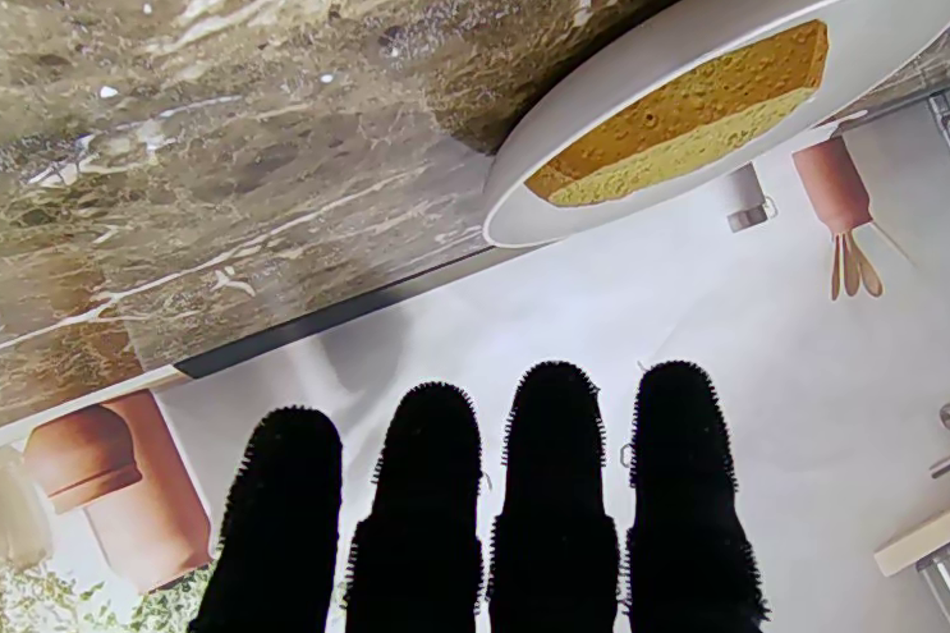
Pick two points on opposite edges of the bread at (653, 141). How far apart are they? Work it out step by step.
True size ≈ 15.9 cm
Opposite edges: (548, 200), (827, 46)
Apparent size = √((827 − 548)² + (200 − 46)²) = 319 px
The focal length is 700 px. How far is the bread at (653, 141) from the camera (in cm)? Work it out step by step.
Distance = focal length × true size / apparent size = 700 × 15.9 / 319 = 34.9 cm
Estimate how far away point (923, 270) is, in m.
0.791
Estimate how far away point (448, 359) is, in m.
0.673
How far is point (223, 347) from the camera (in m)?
0.586
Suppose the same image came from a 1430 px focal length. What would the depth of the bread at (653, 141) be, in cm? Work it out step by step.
Distance = focal length × true size / apparent size = 1430 × 15.9 / 319 = 71.3 cm
